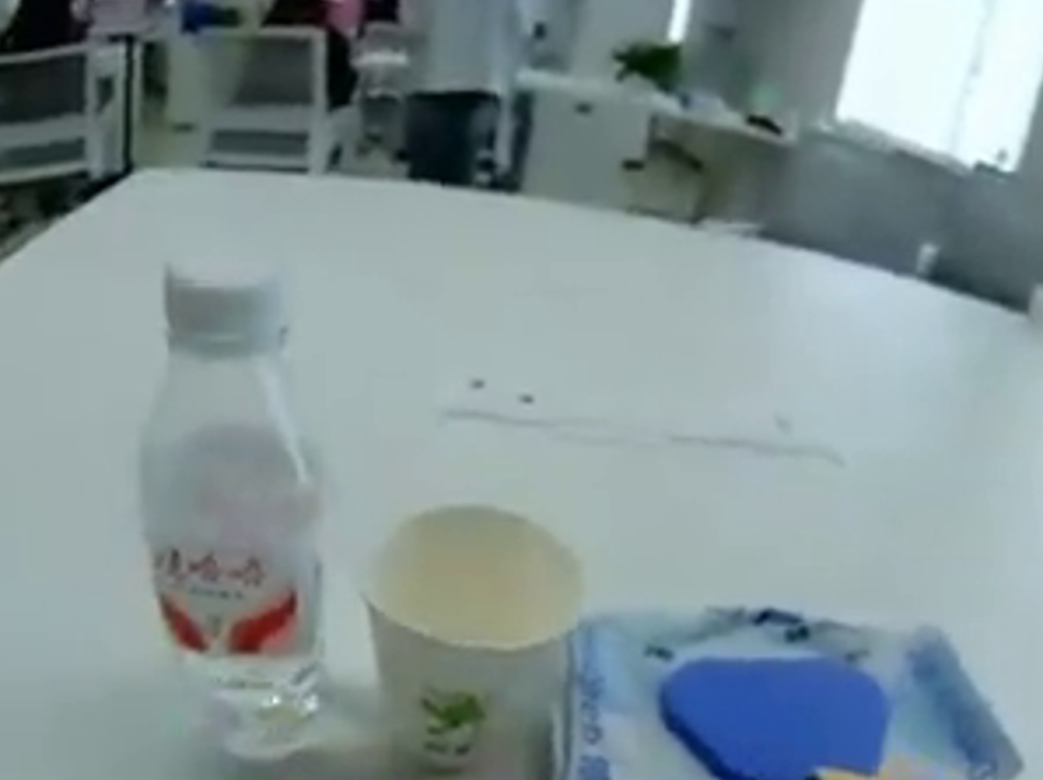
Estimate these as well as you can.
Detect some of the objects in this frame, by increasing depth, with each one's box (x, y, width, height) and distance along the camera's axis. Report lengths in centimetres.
1. clear plastic water bottle: [140, 266, 182, 493]; 18.2 cm
2. paper cup: [364, 507, 217, 263]; 24.1 cm
3. white office chair: [200, 28, 140, 147]; 225.1 cm
4. white office chair: [357, 24, 53, 133]; 276.7 cm
5. green potted plant: [612, 42, 70, 52]; 318.8 cm

